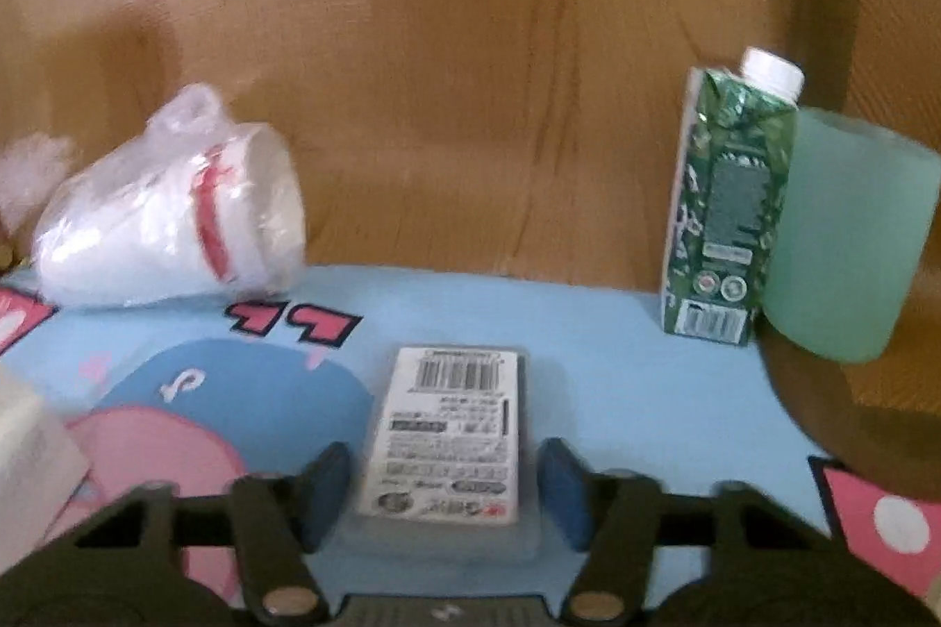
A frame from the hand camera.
Side to side, the width of the white printed label is about 1.8 inches.
The distance between the lens and the white cap is 6.4 inches.
The 3D distance between the white cap at (772, 75) and the pale green roll at (860, 246) comes to 3.2 inches.
The pale green roll lies at roughly 6.6 inches from the camera.
